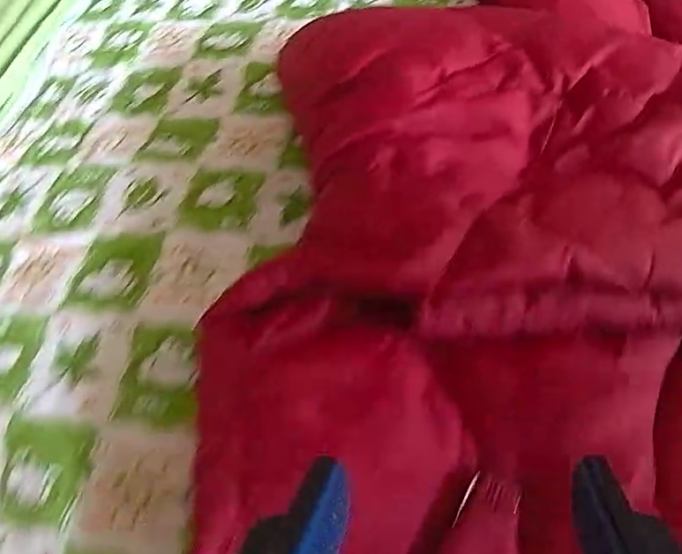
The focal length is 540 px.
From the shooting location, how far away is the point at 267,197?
262 mm

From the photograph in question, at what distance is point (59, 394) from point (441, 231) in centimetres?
15.6

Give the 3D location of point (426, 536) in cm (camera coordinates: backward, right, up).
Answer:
(-13.9, 2.2, -7.3)

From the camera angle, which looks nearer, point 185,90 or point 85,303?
point 85,303

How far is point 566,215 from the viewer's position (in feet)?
0.550

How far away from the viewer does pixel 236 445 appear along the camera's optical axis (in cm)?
14.7

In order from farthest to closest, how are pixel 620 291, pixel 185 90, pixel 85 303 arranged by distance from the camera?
1. pixel 185 90
2. pixel 85 303
3. pixel 620 291

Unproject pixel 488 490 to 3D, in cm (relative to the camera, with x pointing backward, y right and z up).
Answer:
(-14.4, 4.1, -6.2)

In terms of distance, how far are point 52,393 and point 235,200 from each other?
123mm

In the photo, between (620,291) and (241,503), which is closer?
(241,503)

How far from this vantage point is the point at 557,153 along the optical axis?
0.186m

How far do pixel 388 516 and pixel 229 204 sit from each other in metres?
0.170

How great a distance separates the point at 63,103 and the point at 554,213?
30.4 centimetres

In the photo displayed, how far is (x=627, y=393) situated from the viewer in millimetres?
159

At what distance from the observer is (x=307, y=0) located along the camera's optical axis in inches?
14.06

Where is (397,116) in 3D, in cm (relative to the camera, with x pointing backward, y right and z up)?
(-19.4, 1.9, 5.9)

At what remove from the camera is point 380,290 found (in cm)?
17.0

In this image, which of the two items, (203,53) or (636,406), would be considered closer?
(636,406)

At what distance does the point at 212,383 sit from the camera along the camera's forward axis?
0.164m

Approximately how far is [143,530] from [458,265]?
0.138 m

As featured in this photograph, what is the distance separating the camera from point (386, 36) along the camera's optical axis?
0.722ft

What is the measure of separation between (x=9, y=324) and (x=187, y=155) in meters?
0.126

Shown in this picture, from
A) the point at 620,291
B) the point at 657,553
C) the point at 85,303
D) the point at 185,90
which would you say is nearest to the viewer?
the point at 657,553
